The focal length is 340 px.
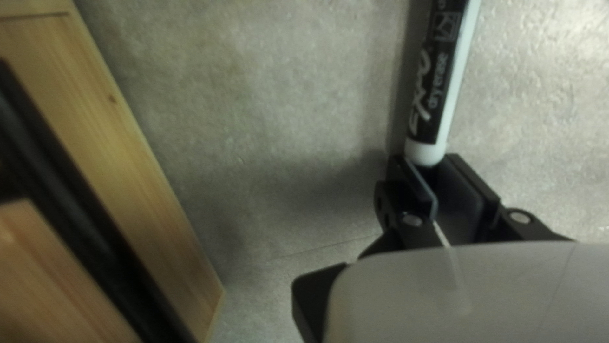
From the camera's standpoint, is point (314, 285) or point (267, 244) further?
point (267, 244)

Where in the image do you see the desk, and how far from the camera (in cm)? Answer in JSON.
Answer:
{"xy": [272, 113], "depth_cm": 15.9}

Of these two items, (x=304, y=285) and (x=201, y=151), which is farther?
(x=201, y=151)

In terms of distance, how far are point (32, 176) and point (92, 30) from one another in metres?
0.099

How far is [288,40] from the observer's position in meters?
0.143

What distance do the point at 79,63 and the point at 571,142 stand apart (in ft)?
0.701

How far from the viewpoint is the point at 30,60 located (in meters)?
0.112

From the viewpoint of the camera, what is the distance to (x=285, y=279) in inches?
8.19

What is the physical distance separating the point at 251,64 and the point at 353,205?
0.086 meters

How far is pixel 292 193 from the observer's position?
17.9 cm

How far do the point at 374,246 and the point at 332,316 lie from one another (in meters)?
0.042

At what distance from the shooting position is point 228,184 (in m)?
0.178

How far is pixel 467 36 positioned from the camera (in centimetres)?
12.6

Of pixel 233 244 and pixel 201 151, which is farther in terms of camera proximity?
pixel 233 244

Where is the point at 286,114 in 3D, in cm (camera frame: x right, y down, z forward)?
(-0.7, -2.9, 15.8)

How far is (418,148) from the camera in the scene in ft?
0.485

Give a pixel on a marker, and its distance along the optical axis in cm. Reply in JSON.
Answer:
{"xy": [441, 76], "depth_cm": 13.2}

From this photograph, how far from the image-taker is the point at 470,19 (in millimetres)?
123

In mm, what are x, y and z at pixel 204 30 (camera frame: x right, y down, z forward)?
(-41, -62, 143)
